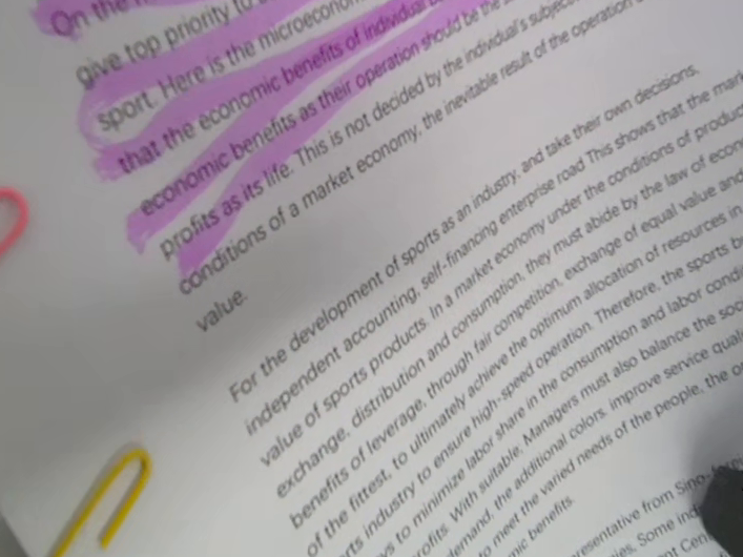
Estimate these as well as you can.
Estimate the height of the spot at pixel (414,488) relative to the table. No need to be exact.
Roughly 0.00 m
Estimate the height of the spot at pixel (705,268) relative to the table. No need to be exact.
Roughly 0.02 m
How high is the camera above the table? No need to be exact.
Roughly 0.10 m
